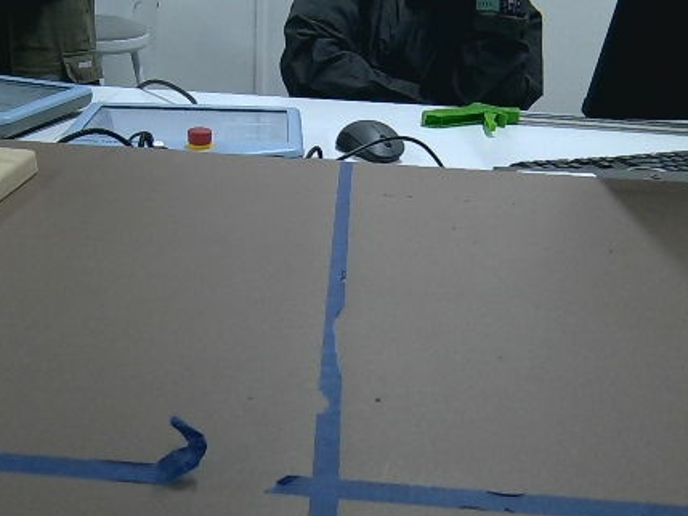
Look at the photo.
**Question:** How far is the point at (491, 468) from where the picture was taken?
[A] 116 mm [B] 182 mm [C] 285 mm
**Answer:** C

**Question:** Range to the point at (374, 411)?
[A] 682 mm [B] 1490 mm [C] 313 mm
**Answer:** C

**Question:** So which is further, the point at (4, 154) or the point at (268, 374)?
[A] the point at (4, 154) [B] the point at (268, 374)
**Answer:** A

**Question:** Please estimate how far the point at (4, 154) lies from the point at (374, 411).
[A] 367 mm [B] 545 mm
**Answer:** A

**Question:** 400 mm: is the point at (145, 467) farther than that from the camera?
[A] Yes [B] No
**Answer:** B

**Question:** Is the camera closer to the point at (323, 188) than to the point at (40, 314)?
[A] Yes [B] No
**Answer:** B

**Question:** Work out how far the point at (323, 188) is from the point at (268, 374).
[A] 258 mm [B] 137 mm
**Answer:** A

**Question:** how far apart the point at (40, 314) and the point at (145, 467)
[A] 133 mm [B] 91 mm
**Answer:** A

